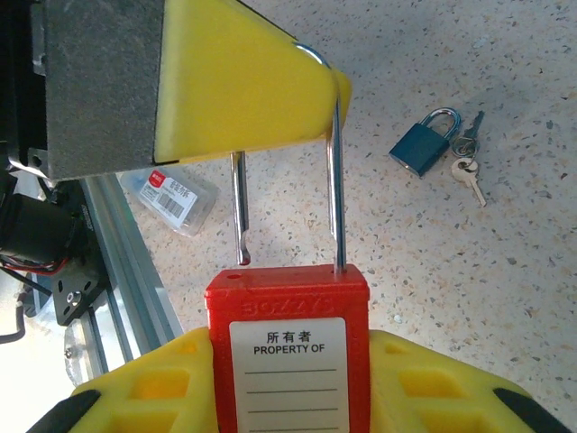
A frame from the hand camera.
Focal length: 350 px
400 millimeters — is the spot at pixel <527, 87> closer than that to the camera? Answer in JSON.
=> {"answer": true}
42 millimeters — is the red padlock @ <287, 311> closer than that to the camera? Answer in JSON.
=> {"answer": false}
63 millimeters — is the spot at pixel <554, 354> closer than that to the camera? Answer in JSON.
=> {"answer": false}
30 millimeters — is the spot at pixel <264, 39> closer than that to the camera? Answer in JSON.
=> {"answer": false}
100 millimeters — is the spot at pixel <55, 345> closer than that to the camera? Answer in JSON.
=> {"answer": false}
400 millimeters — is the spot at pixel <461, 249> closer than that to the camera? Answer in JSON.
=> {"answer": true}
